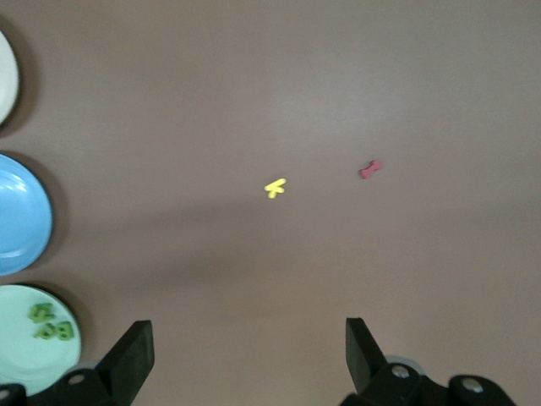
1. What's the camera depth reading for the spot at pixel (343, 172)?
It's about 53.3 cm away.
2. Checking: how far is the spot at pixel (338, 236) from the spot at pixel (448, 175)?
About 20.7 cm.
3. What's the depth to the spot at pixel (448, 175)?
Estimated at 53.8 cm.
